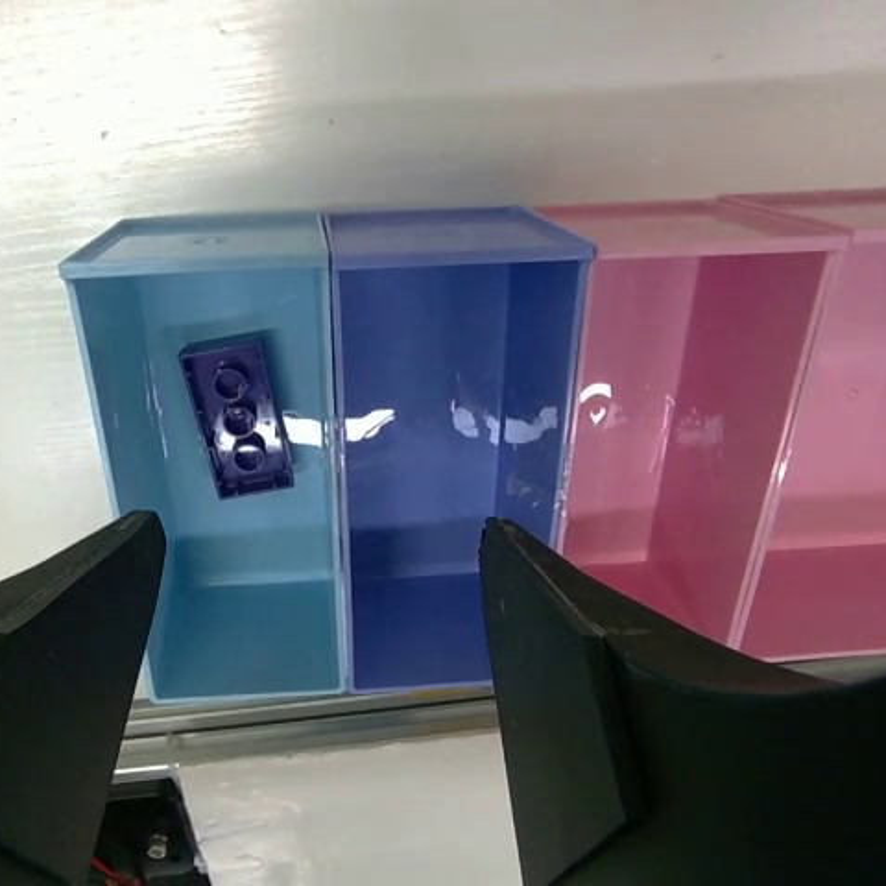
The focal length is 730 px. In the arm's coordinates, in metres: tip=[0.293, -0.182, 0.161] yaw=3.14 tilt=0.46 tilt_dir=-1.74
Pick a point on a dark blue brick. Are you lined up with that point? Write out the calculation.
Dark blue brick: at (240, 418)
Spot straight below the gripper: (299, 334)
Offset right in the picture ≈ -0.024 m
Offset up in the picture ≈ -0.032 m
Picture right, in the arm's axes = (cos(yaw), sin(yaw)) = (cos(3.14), sin(3.14)) = (-1.000, 0.002)
Picture up, in the arm's axes = (-sin(yaw), cos(yaw)) = (-0.002, -1.000)
Move = offset right × picture right + offset up × picture up = -0.024 × (-1.000, 0.002) + (-0.032) × (-0.002, -1.000) = (0.024, 0.032) m
Target = tip + move = (0.293, -0.182) + (0.024, 0.032) = (0.317, -0.150) m
Distance to move = √(0.024² + 0.032²) = 0.040 m
Lined up (within 0.02 m)? 0.040 ≥ 0.02, so no
